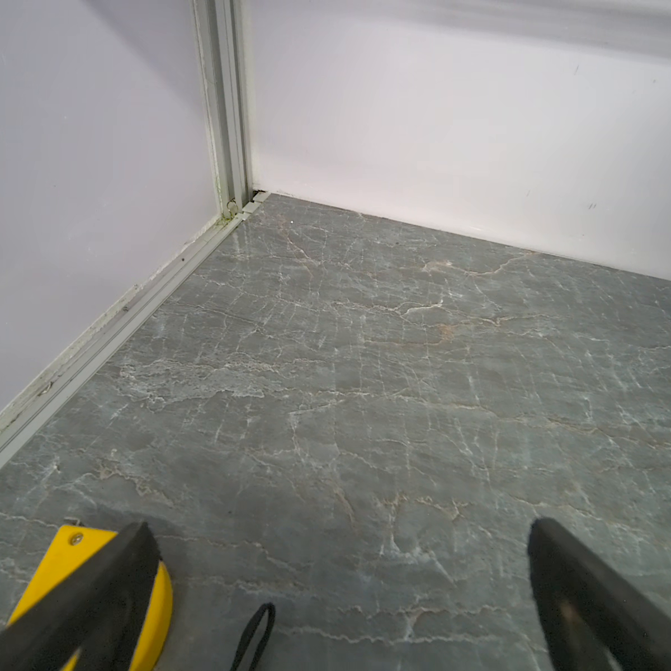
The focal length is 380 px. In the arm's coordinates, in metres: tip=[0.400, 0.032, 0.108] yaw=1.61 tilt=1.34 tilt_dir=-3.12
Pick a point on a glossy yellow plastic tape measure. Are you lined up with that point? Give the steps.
Glossy yellow plastic tape measure: at (76, 541)
Spot straight below the gripper: (315, 648)
Gap right in the image ≈ -0.103 m
Gap up in the image ≈ 0.028 m
Image right, in the arm's axes = (cos(yaw), sin(yaw)) = (cos(1.61), sin(1.61)) = (-0.039, 0.999)
Image up, in the arm's axes = (-sin(yaw), cos(yaw)) = (-0.999, -0.039)
Move = gap right × image right + gap up × image up = -0.103 × (-0.039, 0.999) + 0.028 × (-0.999, -0.039) = (-0.024, -0.104) m
New position = tip + move = (0.400, 0.032) + (-0.024, -0.104) = (0.376, -0.072) m
Length of the move = √((-0.024)² + (-0.104)²) = 0.107 m
Lined up (within 0.02 m)? 0.107 ≥ 0.02, so no
